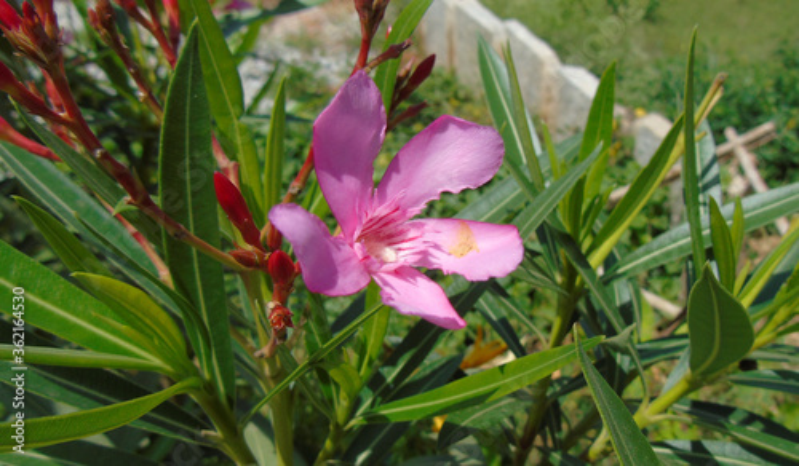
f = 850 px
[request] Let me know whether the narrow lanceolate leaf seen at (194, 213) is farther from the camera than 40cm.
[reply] No.
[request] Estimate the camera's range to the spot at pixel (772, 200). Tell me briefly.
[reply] Roughly 24.5cm from the viewpoint.
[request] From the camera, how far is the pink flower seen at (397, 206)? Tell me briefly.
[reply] Somewhere near 20.3cm.
